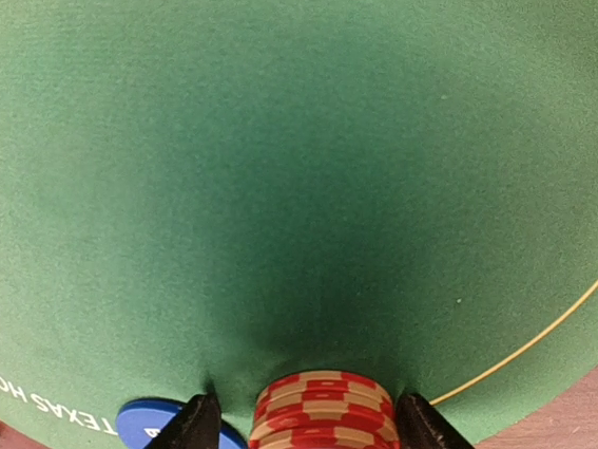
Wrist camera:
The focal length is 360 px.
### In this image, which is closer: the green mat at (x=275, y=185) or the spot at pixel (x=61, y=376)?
The green mat at (x=275, y=185).

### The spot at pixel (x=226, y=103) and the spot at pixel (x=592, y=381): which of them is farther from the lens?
The spot at pixel (x=592, y=381).

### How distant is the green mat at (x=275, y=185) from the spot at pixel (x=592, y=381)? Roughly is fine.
0.13 meters.

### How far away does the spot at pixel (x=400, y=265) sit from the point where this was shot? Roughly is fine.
0.07 meters.

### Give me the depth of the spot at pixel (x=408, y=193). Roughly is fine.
0.07 meters.

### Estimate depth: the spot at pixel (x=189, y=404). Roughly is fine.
0.08 meters.

